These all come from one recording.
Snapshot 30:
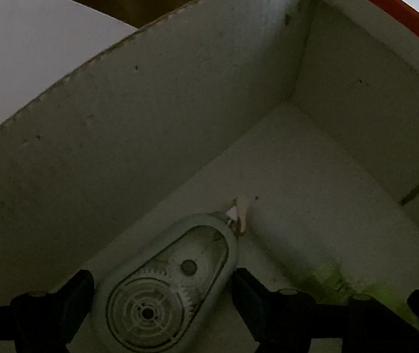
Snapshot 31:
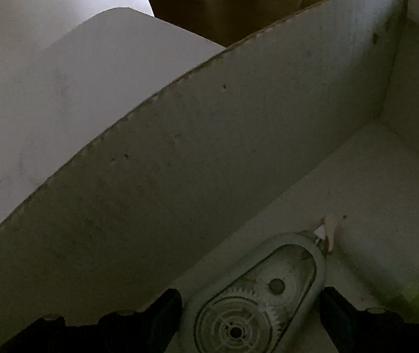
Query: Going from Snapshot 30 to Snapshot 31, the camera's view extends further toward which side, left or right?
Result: Left.
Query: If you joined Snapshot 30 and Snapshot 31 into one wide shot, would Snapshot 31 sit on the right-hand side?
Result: No.
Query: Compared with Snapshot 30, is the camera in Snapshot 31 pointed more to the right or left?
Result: Left.
